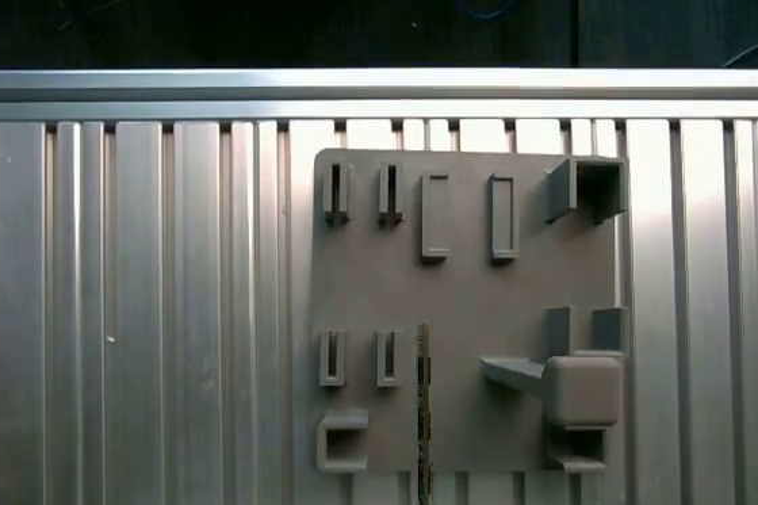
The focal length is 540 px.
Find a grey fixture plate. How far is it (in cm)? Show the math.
Pixel: (485, 299)
Edge pixels: (462, 470), (471, 153)
Apparent size = √((471 − 462)² + (470 − 153)²) = 317 px
Physical size ≈ 21.6 cm
Distance from the camera = focal length × physical size ÷ apparent size = 540 × 21.6 ÷ 317 = 36.8 cm
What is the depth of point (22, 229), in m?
0.360
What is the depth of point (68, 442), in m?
0.360
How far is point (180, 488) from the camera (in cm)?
36.2
